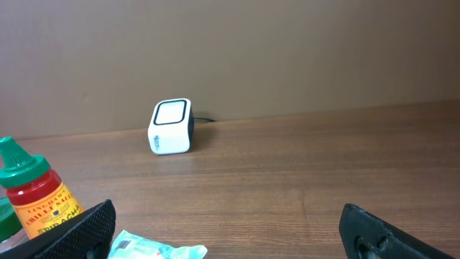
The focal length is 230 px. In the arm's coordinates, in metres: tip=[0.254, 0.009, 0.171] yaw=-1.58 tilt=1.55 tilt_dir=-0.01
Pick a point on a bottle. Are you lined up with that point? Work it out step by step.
Bottle: at (44, 201)
Spot straight below the gripper: below the image
Error right in the image ≈ -0.197 m
Error up in the image ≈ 0.108 m
Image right, in the arm's axes = (cos(yaw), sin(yaw)) = (cos(-1.58), sin(-1.58)) = (-0.009, -1.000)
Image up, in the arm's axes = (-sin(yaw), cos(yaw)) = (1.000, -0.009)
Move = error right * image right + error up * image up = -0.197 * (-0.009, -1.000) + 0.108 * (1.000, -0.009) = (0.110, 0.196) m
New position = tip + move = (0.254, 0.009) + (0.110, 0.196) = (0.364, 0.205) m
Distance to move = sqrt(0.110^2 + 0.196^2) = 0.225 m
Lined up (within 0.02 m)? 0.225 >= 0.02, so no
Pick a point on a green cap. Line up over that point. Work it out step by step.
Green cap: at (26, 166)
Spot straight below the gripper: below the image
Error right in the image ≈ -0.204 m
Error up in the image ≈ 0.117 m
Image right, in the arm's axes = (cos(yaw), sin(yaw)) = (cos(-1.58), sin(-1.58)) = (-0.009, -1.000)
Image up, in the arm's axes = (-sin(yaw), cos(yaw)) = (1.000, -0.009)
Move = error right * image right + error up * image up = -0.204 * (-0.009, -1.000) + 0.117 * (1.000, -0.009) = (0.119, 0.203) m
New position = tip + move = (0.254, 0.009) + (0.119, 0.203) = (0.373, 0.212) m
Distance to move = sqrt(0.119^2 + 0.203^2) = 0.235 m
Already lined up (within 0.02 m)? 0.235 >= 0.02, so no
